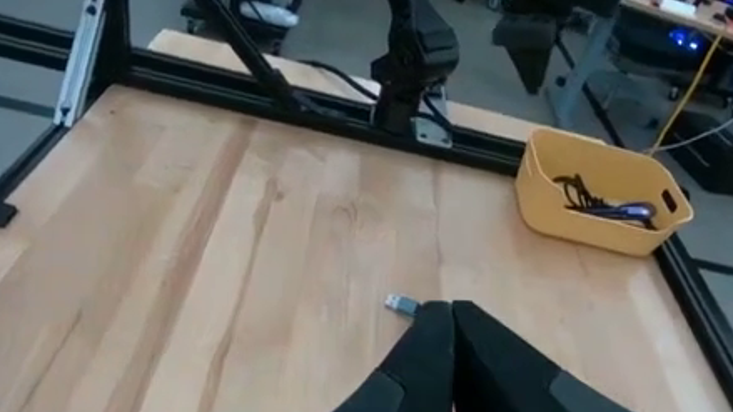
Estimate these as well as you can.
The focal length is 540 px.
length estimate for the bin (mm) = 212
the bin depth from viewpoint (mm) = 636
